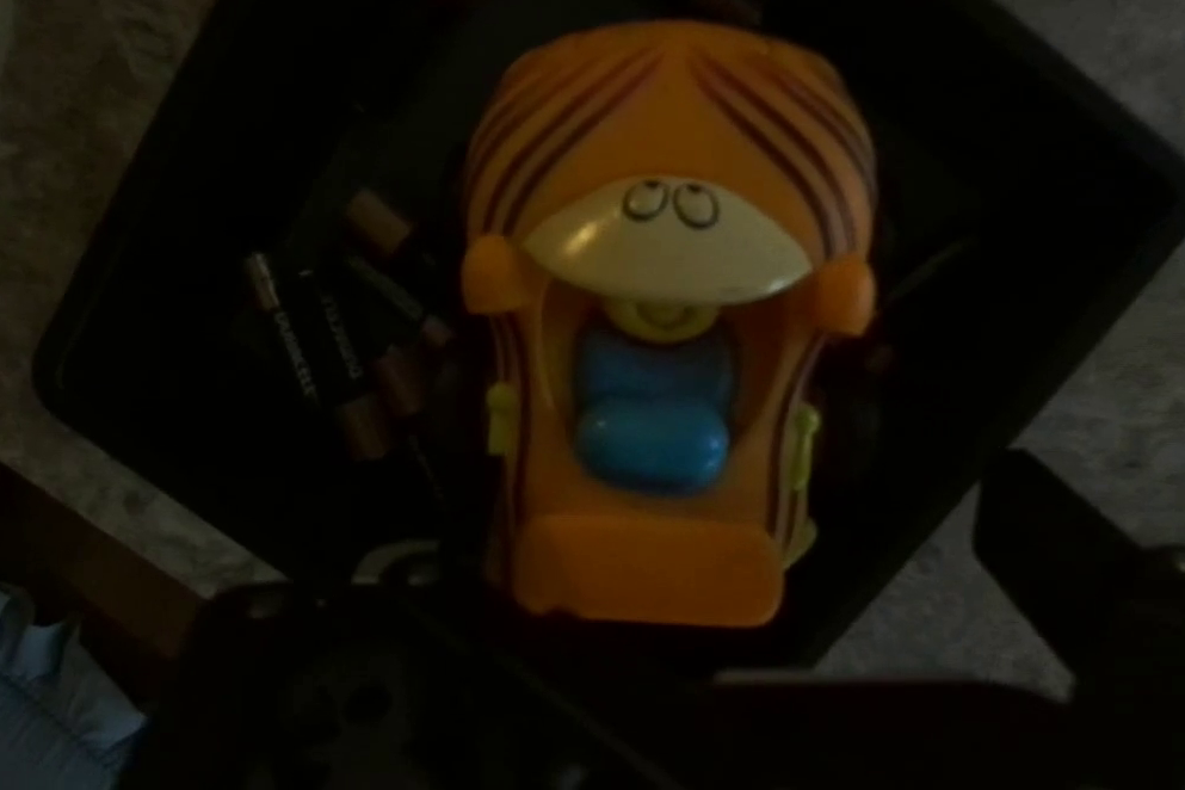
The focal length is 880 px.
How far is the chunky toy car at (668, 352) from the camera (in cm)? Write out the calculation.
True span ≈ 11.1 cm
Endpoints: (668, 22), (668, 622)
Apparent span = 622 - 22 = 600 px
Distance = focal length × true span / apparent span = 880 × 11.1 / 600 = 16.3 cm
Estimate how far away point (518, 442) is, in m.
0.17
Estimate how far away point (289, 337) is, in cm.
21.8
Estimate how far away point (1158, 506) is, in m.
0.23
